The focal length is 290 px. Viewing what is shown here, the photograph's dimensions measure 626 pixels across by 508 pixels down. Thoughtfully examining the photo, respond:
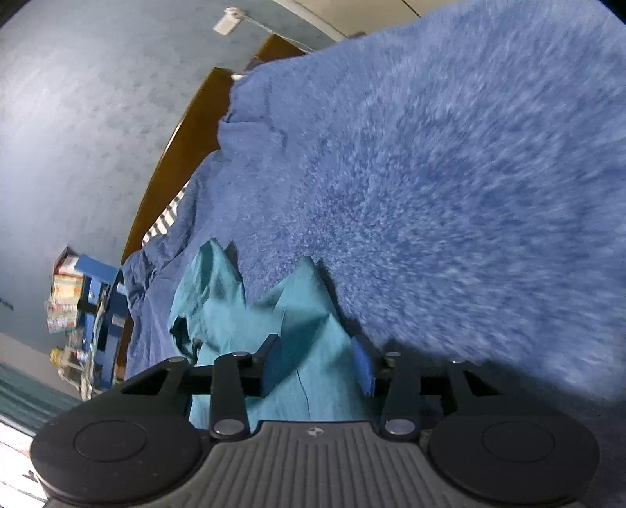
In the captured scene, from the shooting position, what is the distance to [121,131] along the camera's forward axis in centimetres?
140.4

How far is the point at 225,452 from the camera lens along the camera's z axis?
0.049m

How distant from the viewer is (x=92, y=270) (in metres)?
1.759

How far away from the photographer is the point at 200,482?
4.0cm

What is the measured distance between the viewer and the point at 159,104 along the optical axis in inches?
55.26

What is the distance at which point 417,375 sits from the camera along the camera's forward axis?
0.272ft

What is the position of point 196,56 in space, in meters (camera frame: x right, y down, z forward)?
(-0.765, -1.339, 1.301)

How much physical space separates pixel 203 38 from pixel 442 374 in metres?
2.030

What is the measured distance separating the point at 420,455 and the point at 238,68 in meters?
1.960

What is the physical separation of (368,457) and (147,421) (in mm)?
49

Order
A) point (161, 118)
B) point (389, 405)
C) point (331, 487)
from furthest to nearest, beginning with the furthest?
1. point (161, 118)
2. point (389, 405)
3. point (331, 487)

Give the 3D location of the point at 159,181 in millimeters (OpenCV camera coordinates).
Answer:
(-1019, -584, 1576)

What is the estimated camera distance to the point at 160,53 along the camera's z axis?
1.210 m

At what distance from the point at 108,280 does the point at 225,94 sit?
1.596 metres

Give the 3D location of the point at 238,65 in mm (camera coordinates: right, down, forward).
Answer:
(-506, -1283, 1408)

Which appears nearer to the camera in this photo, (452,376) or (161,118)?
(452,376)

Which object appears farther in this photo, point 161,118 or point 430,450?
point 161,118

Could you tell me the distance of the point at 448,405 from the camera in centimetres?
6.9

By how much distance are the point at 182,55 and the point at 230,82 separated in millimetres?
389

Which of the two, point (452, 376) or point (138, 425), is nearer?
point (138, 425)

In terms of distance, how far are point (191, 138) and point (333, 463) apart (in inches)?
73.32

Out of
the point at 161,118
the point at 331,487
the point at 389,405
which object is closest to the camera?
the point at 331,487

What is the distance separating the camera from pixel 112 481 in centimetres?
3.2
